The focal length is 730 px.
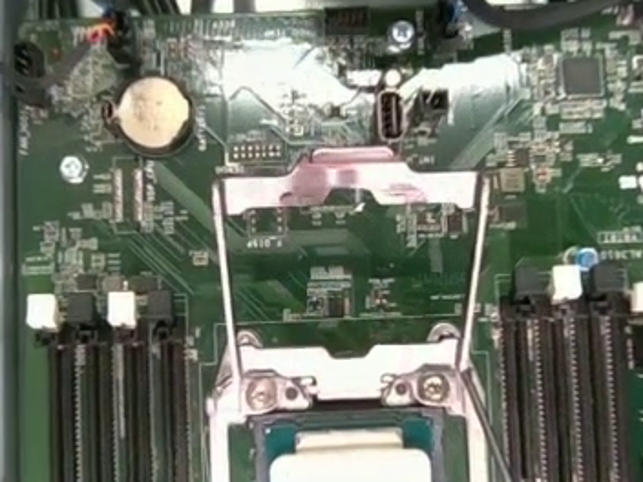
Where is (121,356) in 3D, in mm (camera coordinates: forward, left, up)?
(196, 54, -32)

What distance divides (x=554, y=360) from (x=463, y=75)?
0.084 meters

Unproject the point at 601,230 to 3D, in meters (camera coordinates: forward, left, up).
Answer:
(0.206, -0.080, 0.003)

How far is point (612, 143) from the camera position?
0.208 m

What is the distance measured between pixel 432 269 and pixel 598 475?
0.072 metres

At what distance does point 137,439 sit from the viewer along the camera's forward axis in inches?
7.64

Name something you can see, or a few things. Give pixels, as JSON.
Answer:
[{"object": "cpu cover", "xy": [349, 183]}]

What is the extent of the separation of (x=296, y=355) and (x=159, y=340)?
0.037 m

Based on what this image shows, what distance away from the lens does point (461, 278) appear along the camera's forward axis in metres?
0.204

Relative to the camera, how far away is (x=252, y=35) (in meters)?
0.209

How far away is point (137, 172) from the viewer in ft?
0.672

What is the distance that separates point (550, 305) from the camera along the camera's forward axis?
0.196 metres

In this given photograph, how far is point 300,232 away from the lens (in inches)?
8.04

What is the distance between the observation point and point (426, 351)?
0.199 metres

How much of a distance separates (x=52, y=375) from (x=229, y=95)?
92 millimetres
